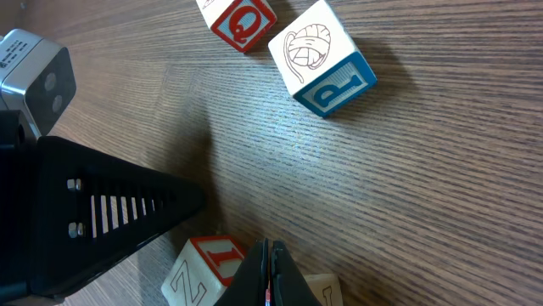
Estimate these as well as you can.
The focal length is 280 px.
Q: how far is the spot at (517, 110) from the spot at (299, 267) in real life
A. 0.577 metres
B. 0.323 metres
C. 0.101 metres
D. 0.181 metres
A: C
Q: Camera distance of the spot at (160, 97)?
A. 0.097 metres
B. 0.214 metres
C. 0.144 metres
A: B
Q: Has the spot at (491, 133) got more than 0.07 metres of space between it and the camera?
A. Yes
B. No
A: A
Q: how far is the spot at (491, 133) from the spot at (259, 96) in real life
A. 0.106 metres
B. 0.195 metres
A: A
Q: Let me check the distance from the spot at (64, 210) to the spot at (160, 97).
A. 0.045 metres
B. 0.028 metres
C. 0.074 metres
D. 0.119 metres
A: D
Q: the spot at (64, 210) or the spot at (517, 110) nearer to camera
A. the spot at (517, 110)
B. the spot at (64, 210)
A: A
